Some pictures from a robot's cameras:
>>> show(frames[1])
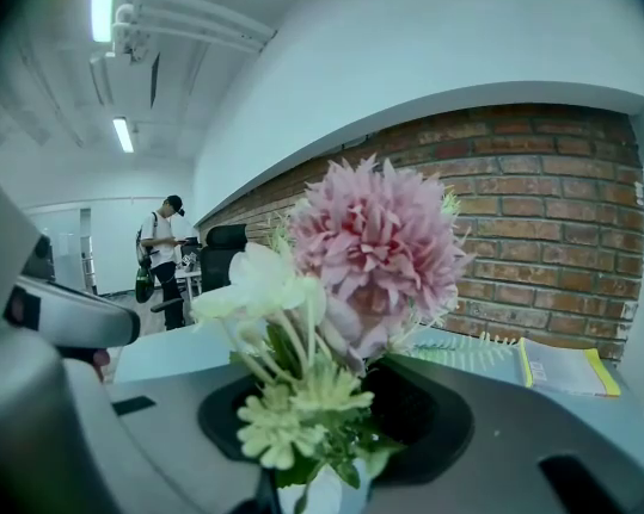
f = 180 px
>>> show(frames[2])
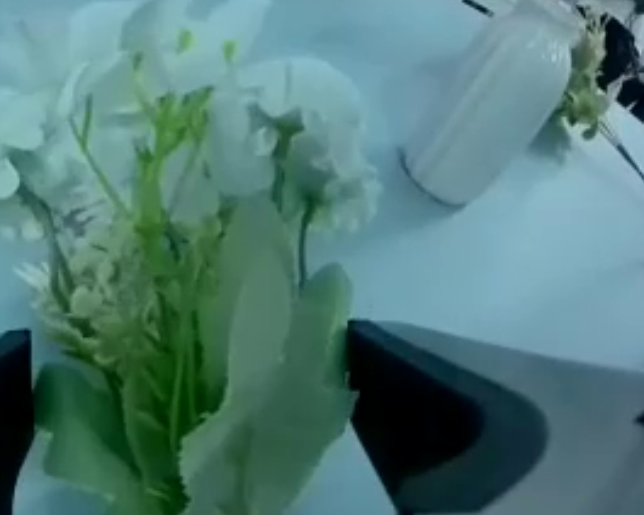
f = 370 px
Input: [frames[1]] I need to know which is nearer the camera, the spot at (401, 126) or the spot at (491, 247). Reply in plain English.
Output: That would be the spot at (491, 247).
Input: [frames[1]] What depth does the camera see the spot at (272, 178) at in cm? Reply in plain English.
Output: Its depth is about 116.1 centimeters.
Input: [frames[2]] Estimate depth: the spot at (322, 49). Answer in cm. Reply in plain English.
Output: Somewhere near 30.7 centimeters.
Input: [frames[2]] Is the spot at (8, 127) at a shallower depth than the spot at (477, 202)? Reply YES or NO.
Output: YES
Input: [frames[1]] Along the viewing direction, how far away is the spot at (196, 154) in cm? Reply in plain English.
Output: The depth is 341.9 centimeters.
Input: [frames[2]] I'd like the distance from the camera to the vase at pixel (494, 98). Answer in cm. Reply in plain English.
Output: 18.2 centimeters.
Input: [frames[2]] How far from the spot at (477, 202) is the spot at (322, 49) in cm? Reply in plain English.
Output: Roughly 18.9 centimeters in a straight line.
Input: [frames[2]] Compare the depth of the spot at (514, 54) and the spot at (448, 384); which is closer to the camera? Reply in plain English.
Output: That's the spot at (448, 384).
